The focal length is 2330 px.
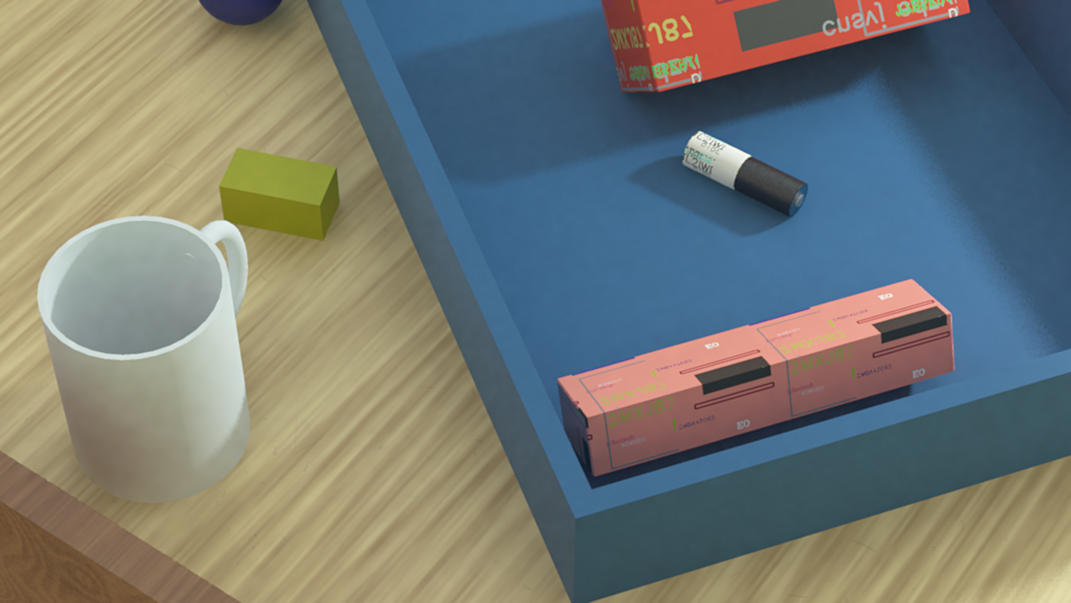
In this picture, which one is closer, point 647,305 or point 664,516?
point 664,516

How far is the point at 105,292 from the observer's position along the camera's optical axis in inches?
46.15

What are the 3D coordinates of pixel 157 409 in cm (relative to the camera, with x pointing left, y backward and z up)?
(18.1, -111.7, -5.2)

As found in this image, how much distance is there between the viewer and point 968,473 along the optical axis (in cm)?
117.1

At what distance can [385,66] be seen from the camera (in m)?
1.271

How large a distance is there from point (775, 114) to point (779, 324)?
19.1 centimetres

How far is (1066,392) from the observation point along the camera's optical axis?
1.146 m

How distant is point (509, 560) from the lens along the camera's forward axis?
1.151 m

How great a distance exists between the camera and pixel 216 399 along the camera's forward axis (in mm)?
1138

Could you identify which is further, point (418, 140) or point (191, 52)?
point (191, 52)

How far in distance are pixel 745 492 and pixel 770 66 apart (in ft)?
1.154

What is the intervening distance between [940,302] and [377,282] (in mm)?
305

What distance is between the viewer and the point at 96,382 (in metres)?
1.103

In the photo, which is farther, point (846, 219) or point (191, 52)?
point (191, 52)

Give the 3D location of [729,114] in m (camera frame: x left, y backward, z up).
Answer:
(-0.112, -1.349, 0.108)

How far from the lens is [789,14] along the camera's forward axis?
1308 millimetres

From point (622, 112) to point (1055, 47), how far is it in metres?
0.252
